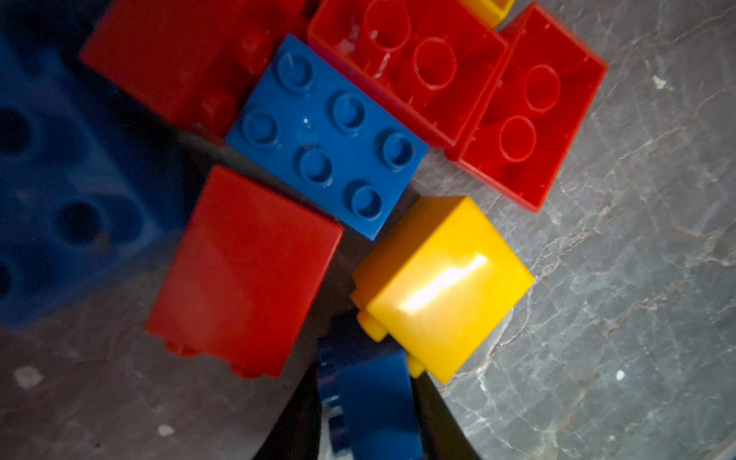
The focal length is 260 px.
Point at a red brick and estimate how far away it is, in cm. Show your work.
Pixel: (243, 270)
Endpoints: (209, 354), (280, 195)
Apparent span = √((280 - 209)² + (354 - 195)²) = 174 px
Actual span ≈ 3.8 cm
Depth = focal length · actual span / apparent span = 260 · 3.8 / 174 = 5.7 cm
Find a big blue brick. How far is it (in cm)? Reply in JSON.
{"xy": [59, 190], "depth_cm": 4.5}
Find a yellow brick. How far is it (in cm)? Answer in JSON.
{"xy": [442, 287], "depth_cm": 6.9}
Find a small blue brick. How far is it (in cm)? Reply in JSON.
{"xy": [378, 414], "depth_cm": 7.0}
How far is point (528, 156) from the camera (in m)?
0.08
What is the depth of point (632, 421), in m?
0.13
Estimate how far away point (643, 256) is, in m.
0.12
